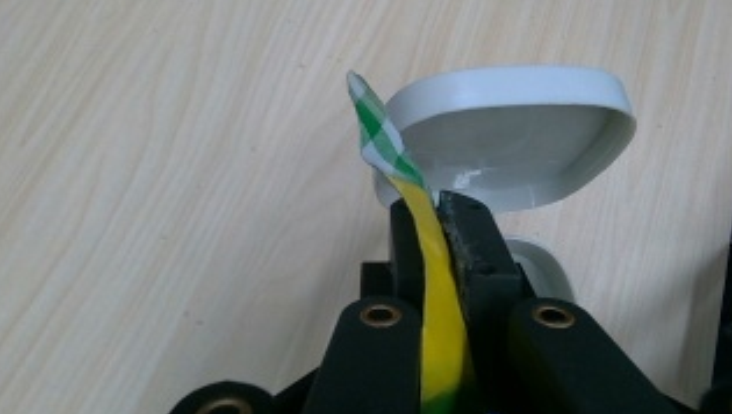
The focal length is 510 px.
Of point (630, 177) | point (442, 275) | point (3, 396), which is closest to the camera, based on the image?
point (442, 275)

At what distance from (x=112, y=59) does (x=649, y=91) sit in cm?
35.5

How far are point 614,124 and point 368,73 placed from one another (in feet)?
0.702

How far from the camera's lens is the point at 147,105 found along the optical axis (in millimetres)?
318

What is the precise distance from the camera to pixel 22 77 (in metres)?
0.323

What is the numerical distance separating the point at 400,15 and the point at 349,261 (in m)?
0.175

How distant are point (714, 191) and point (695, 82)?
0.264 ft

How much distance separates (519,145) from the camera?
155 millimetres

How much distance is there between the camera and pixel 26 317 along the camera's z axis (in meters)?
0.278

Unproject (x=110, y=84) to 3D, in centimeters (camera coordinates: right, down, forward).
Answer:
(-16.0, -7.7, 32.2)

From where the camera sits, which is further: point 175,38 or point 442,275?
point 175,38

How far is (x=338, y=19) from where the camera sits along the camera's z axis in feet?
1.121

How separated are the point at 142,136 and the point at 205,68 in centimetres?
5.8

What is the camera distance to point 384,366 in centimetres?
6.2

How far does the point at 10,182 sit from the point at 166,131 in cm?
9.1

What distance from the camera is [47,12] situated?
0.338 m

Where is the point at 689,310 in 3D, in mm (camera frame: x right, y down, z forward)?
(191, 61, 288)

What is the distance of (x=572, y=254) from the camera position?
0.969 ft

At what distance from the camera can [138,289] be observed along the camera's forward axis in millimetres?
283

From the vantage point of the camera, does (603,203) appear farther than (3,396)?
Yes

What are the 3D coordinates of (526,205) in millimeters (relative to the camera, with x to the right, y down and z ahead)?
(60, 0, 186)

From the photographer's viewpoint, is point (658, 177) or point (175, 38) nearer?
point (658, 177)

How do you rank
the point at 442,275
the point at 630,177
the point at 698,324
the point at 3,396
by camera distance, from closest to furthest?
1. the point at 442,275
2. the point at 3,396
3. the point at 698,324
4. the point at 630,177
